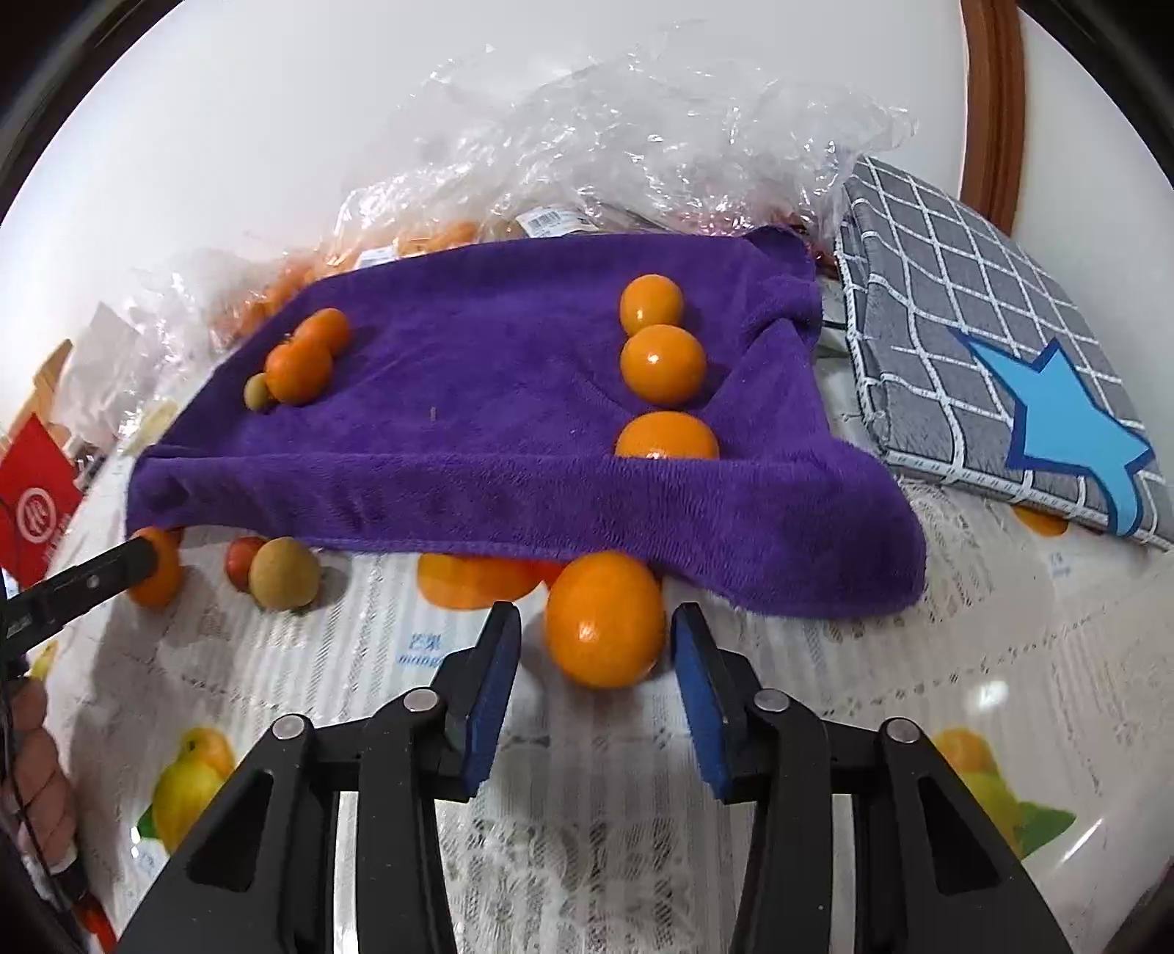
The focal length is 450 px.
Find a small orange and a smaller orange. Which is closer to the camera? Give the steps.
Small orange: pixel (605, 610), depth ≈ 10.8 cm
Smaller orange: pixel (650, 299), depth ≈ 20.2 cm
Compare the depths: 10.8 < 20.2
Closer: small orange
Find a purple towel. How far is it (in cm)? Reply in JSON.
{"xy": [467, 425], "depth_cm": 18.8}
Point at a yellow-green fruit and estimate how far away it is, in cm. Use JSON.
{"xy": [283, 574], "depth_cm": 12.7}
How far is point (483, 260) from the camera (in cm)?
26.6
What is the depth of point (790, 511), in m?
0.110
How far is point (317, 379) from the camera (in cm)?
21.4
